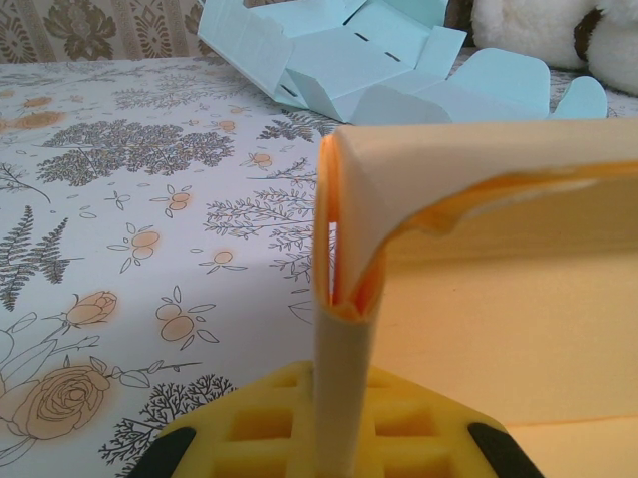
Prompt: So which is further, the spot at column 595, row 65 or the spot at column 124, row 184?
Response: the spot at column 595, row 65

Prompt: Please estimate how far the spot at column 92, row 206 lies from the spot at column 51, row 150. A rough figure will do.
Response: 83 millimetres

Prompt: The spot at column 247, row 381 vs the spot at column 467, row 287, which is nearer the lens?
Response: the spot at column 467, row 287

Prompt: Can you tell how far the spot at column 51, row 150 is from the camera? A rough figure will do.
Response: 262 millimetres

Prompt: Checking: how far is the spot at column 181, row 210 from my camera right now? A rough figure will do.
Response: 215 millimetres

Prompt: how far is the spot at column 595, row 65 from the spot at column 467, row 287 in real life
A rough figure will do.
Response: 392 millimetres

Prompt: Give the depth of the spot at column 92, row 206 relative to the camera. A rough figure will do.
Response: 216 millimetres

Prompt: Estimate the distance that separates the spot at column 124, row 184 and the spot at column 181, row 210. A rough figure will do.
Response: 47 millimetres

